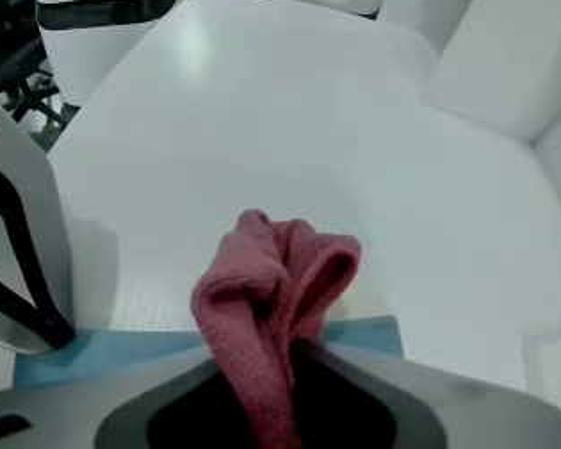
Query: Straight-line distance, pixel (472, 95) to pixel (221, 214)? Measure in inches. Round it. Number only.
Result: 13
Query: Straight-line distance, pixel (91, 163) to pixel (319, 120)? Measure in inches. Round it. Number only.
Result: 8
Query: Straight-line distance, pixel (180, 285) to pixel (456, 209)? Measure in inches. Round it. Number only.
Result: 9
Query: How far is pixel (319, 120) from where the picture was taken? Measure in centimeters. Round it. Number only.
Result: 24
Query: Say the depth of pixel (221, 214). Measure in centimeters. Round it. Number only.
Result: 17
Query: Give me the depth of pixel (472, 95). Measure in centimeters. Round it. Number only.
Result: 28
